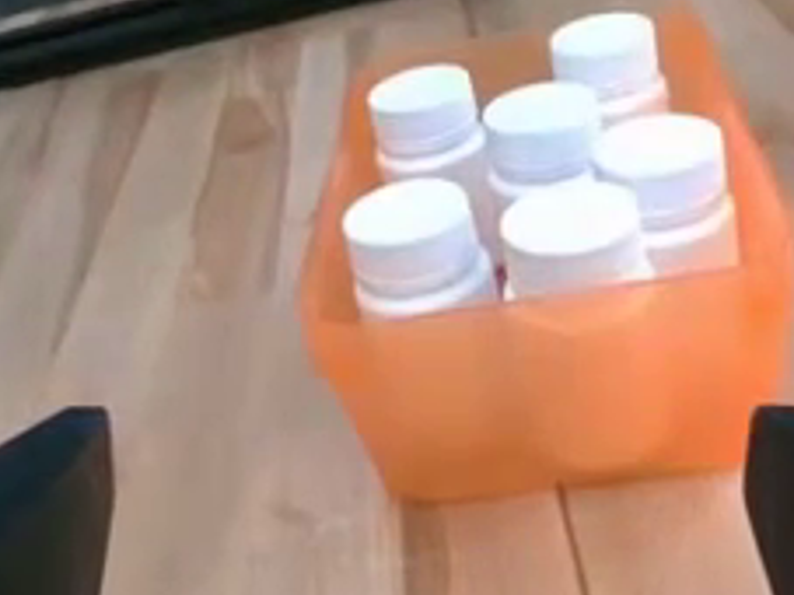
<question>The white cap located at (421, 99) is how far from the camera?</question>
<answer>34.2cm</answer>
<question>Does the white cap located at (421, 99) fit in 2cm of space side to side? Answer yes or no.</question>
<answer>no</answer>
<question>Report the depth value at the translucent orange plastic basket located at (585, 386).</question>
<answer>28.7cm</answer>
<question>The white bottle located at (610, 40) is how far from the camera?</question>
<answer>38.4cm</answer>
